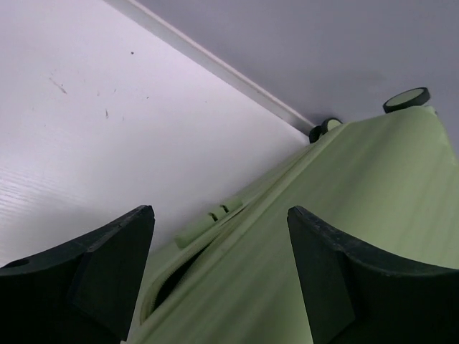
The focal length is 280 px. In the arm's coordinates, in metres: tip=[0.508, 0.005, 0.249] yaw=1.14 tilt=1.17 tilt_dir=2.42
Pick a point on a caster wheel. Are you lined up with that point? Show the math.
Caster wheel: at (328, 122)
Spot straight below the gripper: (121, 220)
Error right in the picture: about 0.339 m
Error up in the picture: about 0.180 m
Picture right, in the arm's axes = (cos(yaw), sin(yaw)) = (cos(1.14), sin(1.14)) = (0.418, 0.909)
Picture up, in the arm's axes = (-sin(yaw), cos(yaw)) = (-0.909, 0.418)
Move = error right * picture right + error up * picture up = 0.339 * (0.418, 0.909) + 0.180 * (-0.909, 0.418) = (-0.022, 0.383) m
Goal = tip + move = (0.508, 0.005) + (-0.022, 0.383) = (0.486, 0.388) m
Distance to move = sqrt((-0.022)^2 + 0.383^2) = 0.384 m
Lined up (within 0.02 m)? 0.384 >= 0.02, so no
